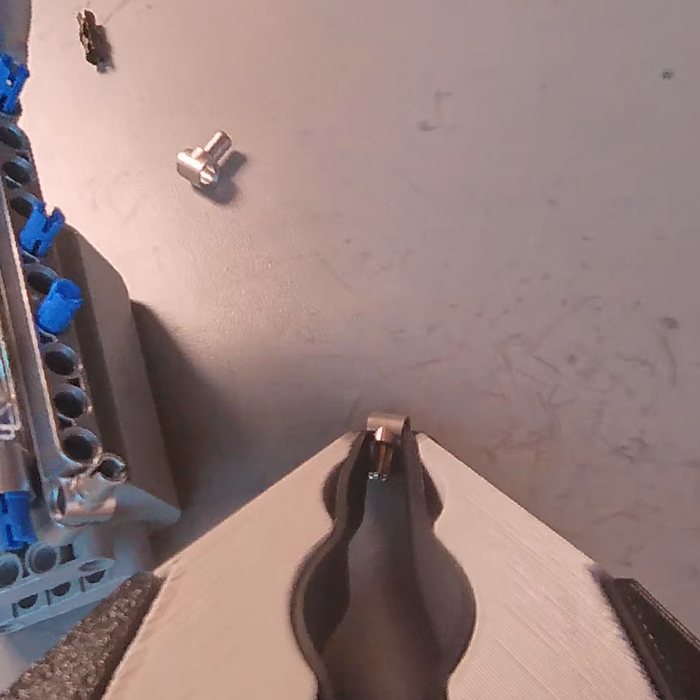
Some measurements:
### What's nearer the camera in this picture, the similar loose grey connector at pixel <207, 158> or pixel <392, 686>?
pixel <392, 686>

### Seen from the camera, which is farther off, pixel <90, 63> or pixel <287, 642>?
pixel <90, 63>

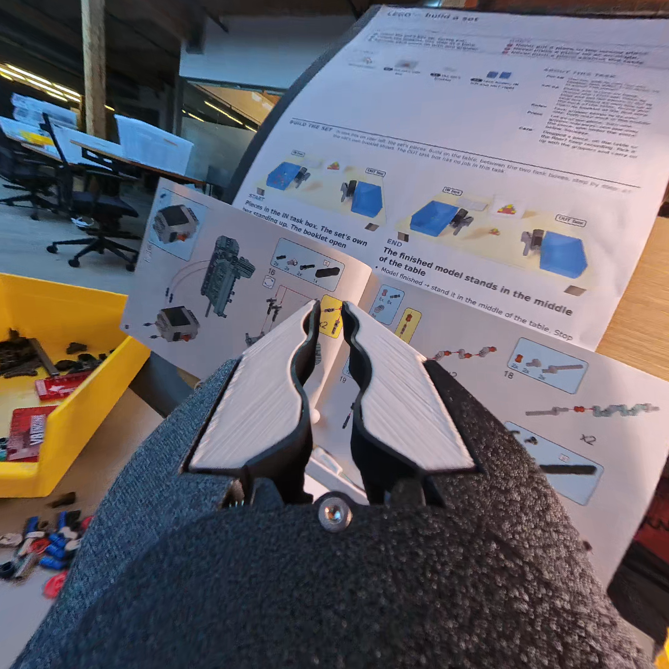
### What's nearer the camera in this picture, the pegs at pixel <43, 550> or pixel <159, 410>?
the pegs at pixel <43, 550>

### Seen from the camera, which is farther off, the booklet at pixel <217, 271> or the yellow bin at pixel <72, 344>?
the yellow bin

